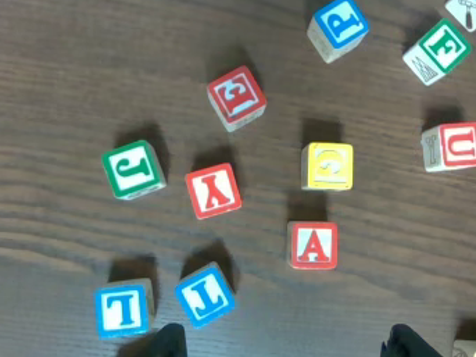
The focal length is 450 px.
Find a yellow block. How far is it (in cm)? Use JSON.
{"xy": [329, 156], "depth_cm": 30.0}
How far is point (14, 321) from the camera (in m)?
0.301
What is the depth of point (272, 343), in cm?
32.1
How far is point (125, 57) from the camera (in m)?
0.319
